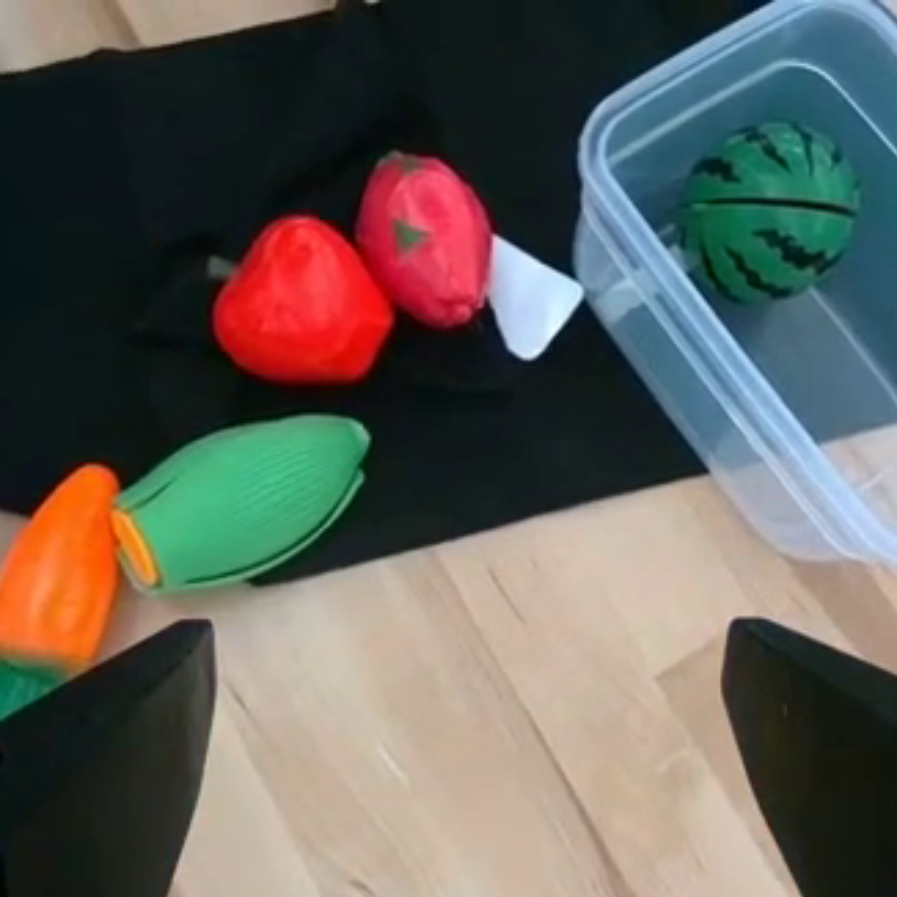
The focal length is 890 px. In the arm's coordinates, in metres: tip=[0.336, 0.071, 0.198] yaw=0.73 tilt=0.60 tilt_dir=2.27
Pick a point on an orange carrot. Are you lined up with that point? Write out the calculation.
Orange carrot: at (50, 576)
Going straight down, the gripper lands at: (418, 696)
Offset right in the picture ≈ -0.119 m
Offset up in the picture ≈ 0.037 m
Picture right, in the arm's axes = (cos(yaw), sin(yaw)) = (cos(0.73), sin(0.73)) = (0.745, 0.667)
Picture up, in the arm's axes = (-sin(yaw), cos(yaw)) = (-0.667, 0.745)
Move = offset right * picture right + offset up * picture up = -0.119 * (0.745, 0.667) + 0.037 * (-0.667, 0.745) = (-0.113, -0.052) m
Target = tip + move = (0.336, 0.071) + (-0.113, -0.052) = (0.223, 0.019) m
Distance to move = sqrt((-0.113)^2 + (-0.052)^2) = 0.124 m
Lined up (within 0.02 m)? 0.124 >= 0.02, so no
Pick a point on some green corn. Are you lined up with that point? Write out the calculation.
Green corn: at (238, 496)
Going straight down, the gripper lands at: (418, 696)
Offset right in the picture ≈ -0.059 m
Offset up in the picture ≈ 0.060 m
Picture right, in the arm's axes = (cos(yaw), sin(yaw)) = (cos(0.73), sin(0.73)) = (0.745, 0.667)
Picture up, in the arm's axes = (-sin(yaw), cos(yaw)) = (-0.667, 0.745)
Move = offset right * picture right + offset up * picture up = -0.059 * (0.745, 0.667) + 0.060 * (-0.667, 0.745) = (-0.084, 0.005) m
Target = tip + move = (0.336, 0.071) + (-0.084, 0.005) = (0.252, 0.076) m
Distance to move = sqrt((-0.084)^2 + 0.005^2) = 0.084 m
Lined up (within 0.02 m)? 0.084 >= 0.02, so no
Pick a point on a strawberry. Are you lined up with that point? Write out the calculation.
Strawberry: at (427, 235)
Going straight down, the gripper lands at: (418, 696)
Offset right in the picture ≈ 0.001 m
Offset up in the picture ≈ 0.153 m
Picture right, in the arm's axes = (cos(yaw), sin(yaw)) = (cos(0.73), sin(0.73)) = (0.745, 0.667)
Picture up, in the arm's axes = (-sin(yaw), cos(yaw)) = (-0.667, 0.745)
Move = offset right * picture right + offset up * picture up = 0.001 * (0.745, 0.667) + 0.153 * (-0.667, 0.745) = (-0.101, 0.115) m
Target = tip + move = (0.336, 0.071) + (-0.101, 0.115) = (0.235, 0.186) m
Distance to move = sqrt((-0.101)^2 + 0.115^2) = 0.153 m
Lined up (within 0.02 m)? 0.153 >= 0.02, so no
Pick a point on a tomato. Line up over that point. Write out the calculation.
Tomato: at (298, 298)
Going straight down, the gripper lands at: (418, 696)
Offset right in the picture ≈ -0.042 m
Offset up in the picture ≈ 0.126 m
Picture right, in the arm's axes = (cos(yaw), sin(yaw)) = (cos(0.73), sin(0.73)) = (0.745, 0.667)
Picture up, in the arm's axes = (-sin(yaw), cos(yaw)) = (-0.667, 0.745)
Move = offset right * picture right + offset up * picture up = -0.042 * (0.745, 0.667) + 0.126 * (-0.667, 0.745) = (-0.115, 0.066) m
Target = tip + move = (0.336, 0.071) + (-0.115, 0.066) = (0.221, 0.137) m
Distance to move = sqrt((-0.115)^2 + 0.066^2) = 0.133 m
Lined up already (within 0.02 m)? 0.133 >= 0.02, so no
